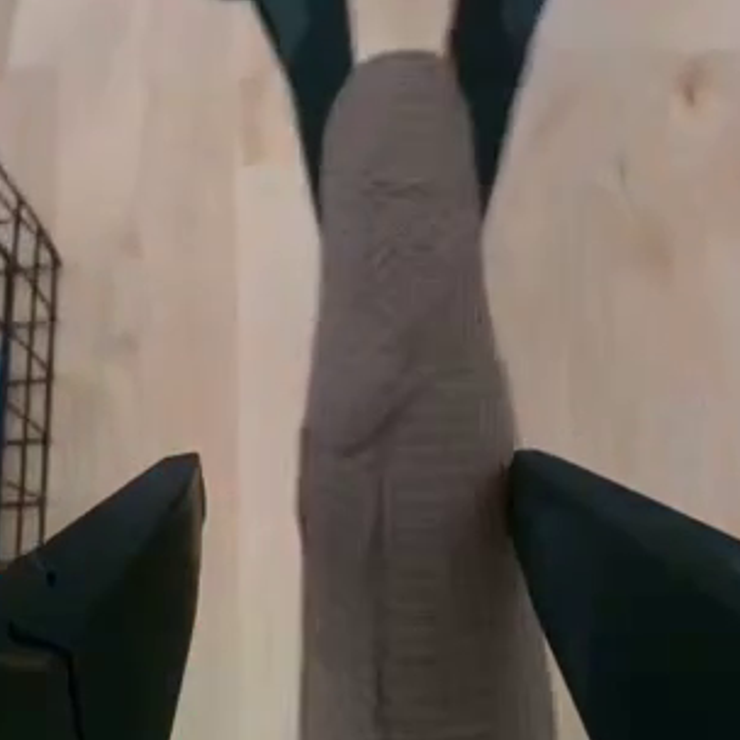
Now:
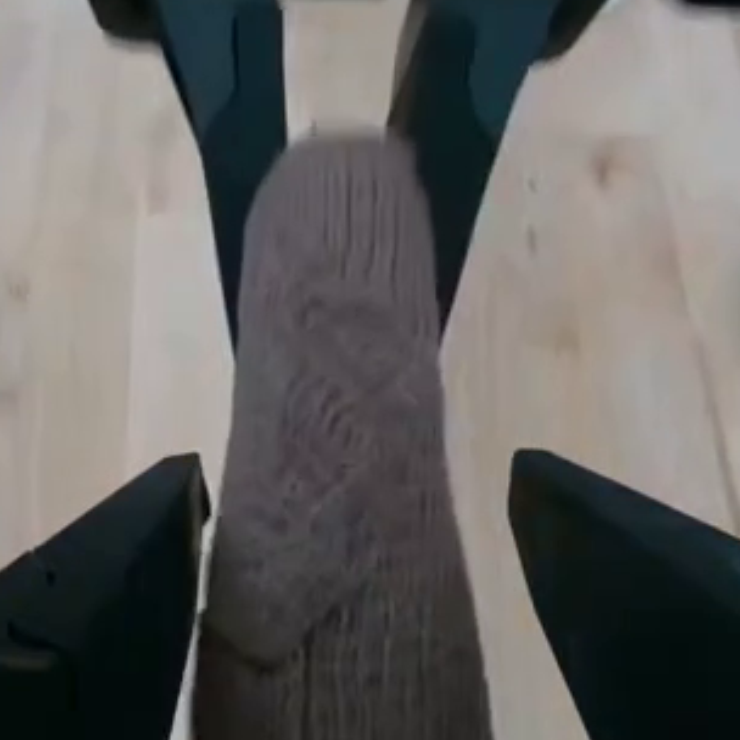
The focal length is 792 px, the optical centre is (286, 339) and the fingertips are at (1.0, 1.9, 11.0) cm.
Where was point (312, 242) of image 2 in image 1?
[374, 136]
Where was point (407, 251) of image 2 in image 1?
[452, 141]
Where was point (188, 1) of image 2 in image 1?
out of view
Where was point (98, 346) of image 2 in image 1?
[204, 291]
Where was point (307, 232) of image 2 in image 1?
[370, 128]
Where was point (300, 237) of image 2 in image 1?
[364, 132]
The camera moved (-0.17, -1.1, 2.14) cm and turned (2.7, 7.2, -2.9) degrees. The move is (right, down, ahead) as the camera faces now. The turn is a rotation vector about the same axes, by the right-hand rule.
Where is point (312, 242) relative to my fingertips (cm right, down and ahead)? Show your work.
Same point in image 1: (374, 136)
Lens distortion: small
With the camera's turn undone = (374, 136) rotated by (-2.7, -7.2, 2.9) degrees = (283, 179)
Shift in y = 179 − 242 = -63 px
Pixels from centre = 179 − 339 = -160 px
Depth = (focal length × move down − pixels from centre × move ahead) / shift = (792 × (-1.1) − (-160) × 2.14) / (-63) = (-871.2 − (-342.4)) / (-63) = -528.8 / (-63) = 8.4 cm
Right of the camera = (x − centre x) × depth / focal length = (312 − 286) × 8.4 / 792 = 0.3 cm
Down from the camera = (y − centre y) × depth / focal length = (242 − 339) × 8.4 / 792 = -1.0 cm
Offset = (right, down, depth) − fingertips = (0.3, -1.0, 8.4) − (1.0, 1.9, 11.0) = (-0.7, -2.9, -2.6) cm
Between the fingers? no
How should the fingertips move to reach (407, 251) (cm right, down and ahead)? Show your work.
Same point in image 1: (452, 141)
Lens distortion: small
With the camera's turn undone = (452, 141) rotated by (-2.7, -7.2, 2.9) degrees = (358, 189)
Shift in y = 189 − 251 = -62 px
Pixels from centre = 189 − 339 = -150 px
Depth = (focal length × move down − pixels from centre × move ahead) / shift = (792 × (-1.1) − (-150) × 2.14) / (-62) = (-871.2 − (-321)) / (-62) = -550.2 / (-62) = 8.9 cm
Right of the camera = (x − centre x) × depth / focal length = (407 − 286) × 8.9 / 792 = 1.4 cm
Down from the camera = (y − centre y) × depth / focal length = (251 − 339) × 8.9 / 792 = -1.0 cm
Offset = (right, down, depth) − fingertips = (1.4, -1.0, 8.9) − (1.0, 1.9, 11.0) = (0.4, -2.9, -2.1) cm
Between the fingers? no
